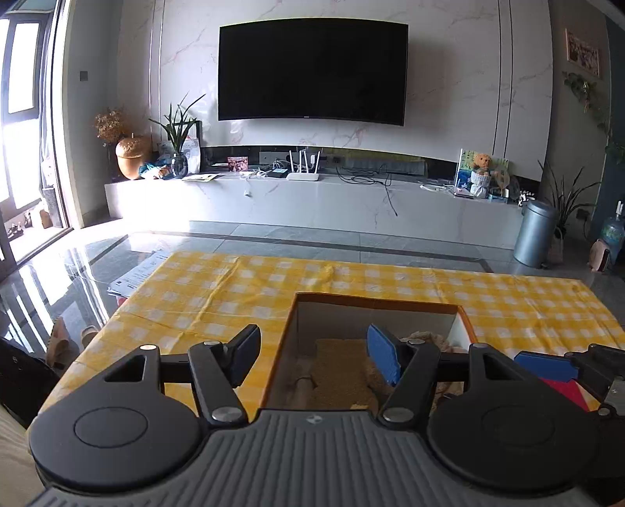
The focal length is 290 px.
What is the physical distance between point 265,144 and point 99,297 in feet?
4.47

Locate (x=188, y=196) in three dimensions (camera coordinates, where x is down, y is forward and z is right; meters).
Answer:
(-0.420, 1.763, -0.818)

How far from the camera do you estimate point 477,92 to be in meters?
1.42

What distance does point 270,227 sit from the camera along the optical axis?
1762 mm

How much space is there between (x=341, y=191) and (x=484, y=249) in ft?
3.22

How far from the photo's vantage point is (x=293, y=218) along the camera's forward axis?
1751 millimetres

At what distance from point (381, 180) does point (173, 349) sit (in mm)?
1592

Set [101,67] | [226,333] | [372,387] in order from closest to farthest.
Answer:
[372,387], [226,333], [101,67]

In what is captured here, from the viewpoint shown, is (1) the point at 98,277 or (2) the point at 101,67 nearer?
(1) the point at 98,277

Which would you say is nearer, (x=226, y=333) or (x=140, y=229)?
(x=226, y=333)

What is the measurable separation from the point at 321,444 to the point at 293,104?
5.861 ft

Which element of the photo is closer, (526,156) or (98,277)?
(98,277)

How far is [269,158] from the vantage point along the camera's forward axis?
184.5cm

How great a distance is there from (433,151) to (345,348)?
1.73 meters

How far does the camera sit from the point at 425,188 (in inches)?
64.46

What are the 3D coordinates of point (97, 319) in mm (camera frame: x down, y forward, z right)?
(257, 993, -935)

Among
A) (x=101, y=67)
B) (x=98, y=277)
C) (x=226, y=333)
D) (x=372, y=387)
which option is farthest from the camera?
(x=101, y=67)

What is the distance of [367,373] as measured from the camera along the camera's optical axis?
11.33 inches

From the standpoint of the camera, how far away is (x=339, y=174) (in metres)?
1.77

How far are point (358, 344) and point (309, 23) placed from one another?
1.77 m

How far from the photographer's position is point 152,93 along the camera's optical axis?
1.65 m

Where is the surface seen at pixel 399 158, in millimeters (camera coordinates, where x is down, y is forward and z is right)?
(-661, 1753, 554)

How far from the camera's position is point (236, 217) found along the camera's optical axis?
5.880ft
